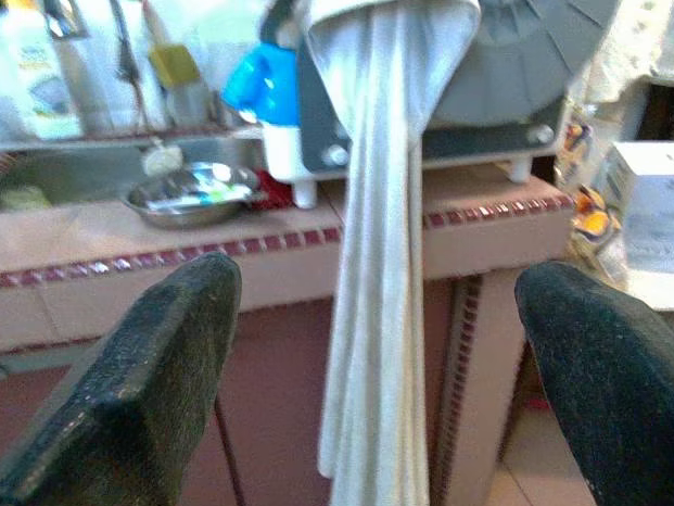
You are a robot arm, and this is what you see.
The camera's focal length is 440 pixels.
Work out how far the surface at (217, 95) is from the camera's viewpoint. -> Close to 81.5 centimetres.
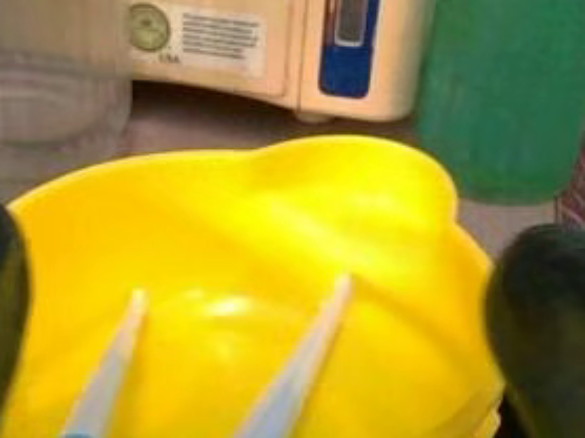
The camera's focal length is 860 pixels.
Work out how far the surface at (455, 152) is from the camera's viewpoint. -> Close to 31.1 centimetres.
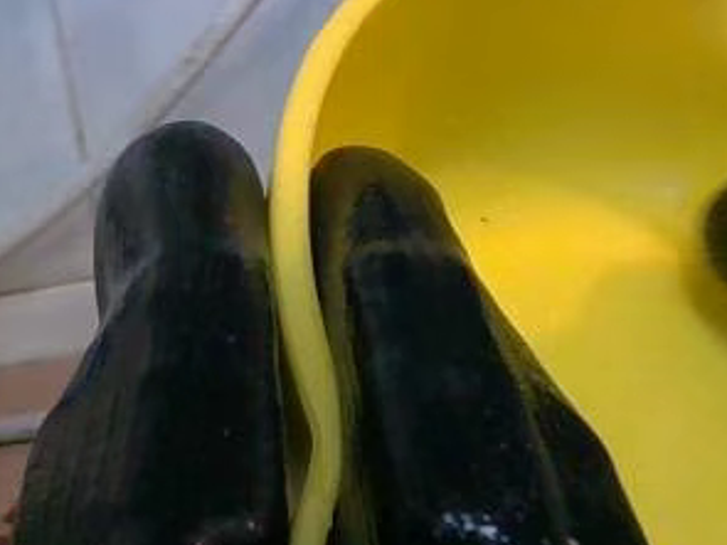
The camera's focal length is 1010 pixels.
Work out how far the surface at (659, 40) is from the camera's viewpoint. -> Close to 15.1 centimetres.
